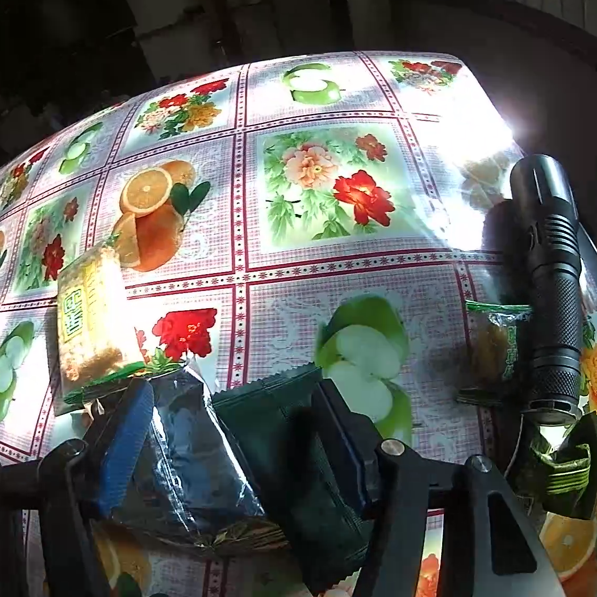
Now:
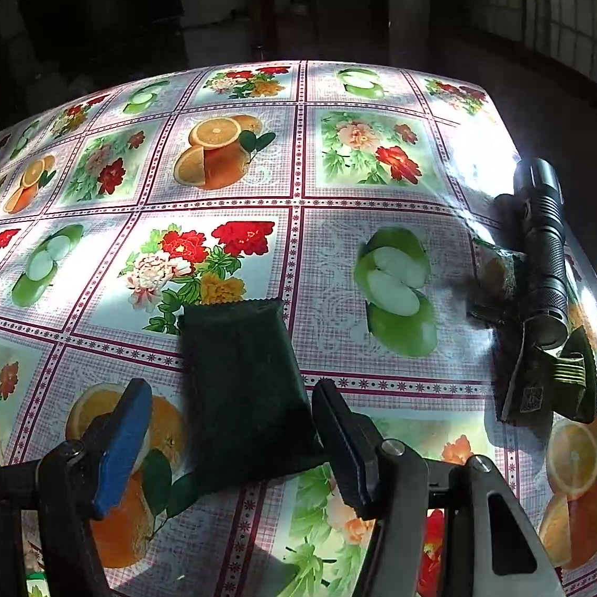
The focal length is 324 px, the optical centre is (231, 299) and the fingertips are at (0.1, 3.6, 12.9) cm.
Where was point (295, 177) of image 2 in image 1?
[236, 243]
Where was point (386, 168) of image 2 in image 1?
[348, 210]
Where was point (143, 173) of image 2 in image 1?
[80, 253]
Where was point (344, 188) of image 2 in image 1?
[295, 249]
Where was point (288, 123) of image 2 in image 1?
[224, 165]
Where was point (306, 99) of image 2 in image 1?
[246, 123]
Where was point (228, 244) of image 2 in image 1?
[169, 344]
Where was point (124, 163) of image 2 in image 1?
[62, 241]
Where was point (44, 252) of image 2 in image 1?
[4, 357]
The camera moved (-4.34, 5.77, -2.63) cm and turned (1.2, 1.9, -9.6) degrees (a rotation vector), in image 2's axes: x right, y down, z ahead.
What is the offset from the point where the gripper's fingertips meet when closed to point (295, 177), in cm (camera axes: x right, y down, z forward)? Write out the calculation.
Match in image 1: (236, 243)
Lens distortion: too large to triangulate
Depth by eye: about 21.4 cm
Right of the camera: about 4.5 cm
Down from the camera: about -8.6 cm
Offset = (right, down, depth) - fingertips = (4.5, -8.6, 21.4) - (0.1, 3.6, 12.9) = (4.4, -12.2, 8.5) cm
Between the fingers? no
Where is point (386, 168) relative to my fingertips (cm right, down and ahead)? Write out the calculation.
Match in image 1: (348, 210)
Lens distortion: too large to triangulate
Depth by eye: about 20.1 cm
Right of the camera: about 11.2 cm
Down from the camera: about -9.5 cm
Offset = (right, down, depth) - fingertips = (11.2, -9.5, 20.1) - (0.1, 3.6, 12.9) = (11.1, -13.1, 7.2) cm
Between the fingers? no
